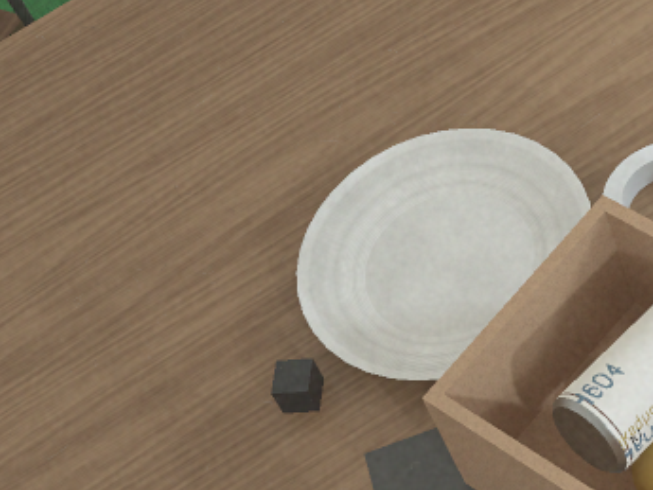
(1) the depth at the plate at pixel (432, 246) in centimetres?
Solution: 157 centimetres
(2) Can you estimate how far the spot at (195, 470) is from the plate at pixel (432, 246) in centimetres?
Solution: 26 centimetres
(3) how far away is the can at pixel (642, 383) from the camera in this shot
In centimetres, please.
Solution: 130 centimetres
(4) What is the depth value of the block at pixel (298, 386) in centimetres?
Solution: 149 centimetres
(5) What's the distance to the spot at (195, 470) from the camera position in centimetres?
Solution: 152 centimetres
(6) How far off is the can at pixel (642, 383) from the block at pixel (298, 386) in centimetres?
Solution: 30 centimetres
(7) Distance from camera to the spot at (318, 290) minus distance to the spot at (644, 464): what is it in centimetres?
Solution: 23 centimetres
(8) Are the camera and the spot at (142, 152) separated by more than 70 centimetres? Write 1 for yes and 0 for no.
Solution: 1
